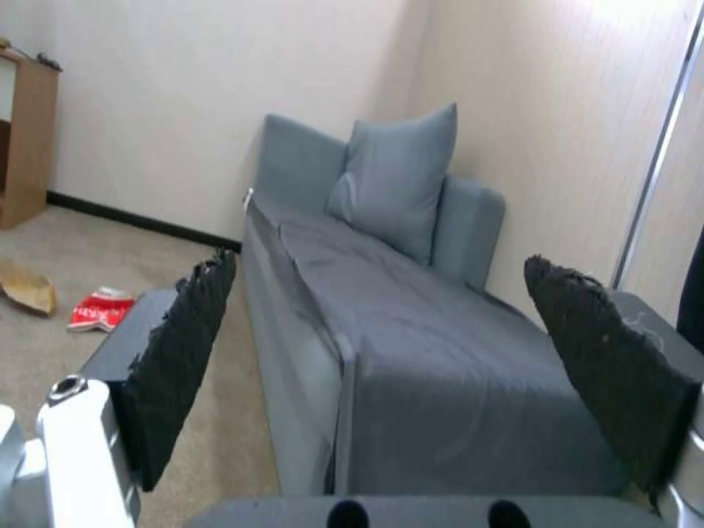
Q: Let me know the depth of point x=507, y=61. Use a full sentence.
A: The camera's distance to point x=507, y=61 comes out to 4.5 feet.
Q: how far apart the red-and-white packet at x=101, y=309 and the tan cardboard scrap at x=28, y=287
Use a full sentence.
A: The straight-line distance between the red-and-white packet at x=101, y=309 and the tan cardboard scrap at x=28, y=287 is 0.5 feet.
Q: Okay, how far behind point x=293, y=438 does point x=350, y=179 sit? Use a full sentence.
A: Point x=350, y=179 sits deeper in the scene than point x=293, y=438, by 3.6 feet.
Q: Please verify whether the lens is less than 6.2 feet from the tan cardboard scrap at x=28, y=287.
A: yes
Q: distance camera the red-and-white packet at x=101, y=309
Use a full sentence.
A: The picture puts the red-and-white packet at x=101, y=309 at a depth of 3.1 feet.
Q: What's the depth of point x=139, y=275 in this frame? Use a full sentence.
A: The camera's distance to point x=139, y=275 comes out to 4.2 feet.
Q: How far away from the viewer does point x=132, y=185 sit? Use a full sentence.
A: The camera's distance to point x=132, y=185 comes out to 5.5 feet.
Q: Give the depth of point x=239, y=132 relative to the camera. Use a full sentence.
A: By my estimate, point x=239, y=132 is 5.9 feet from the camera.
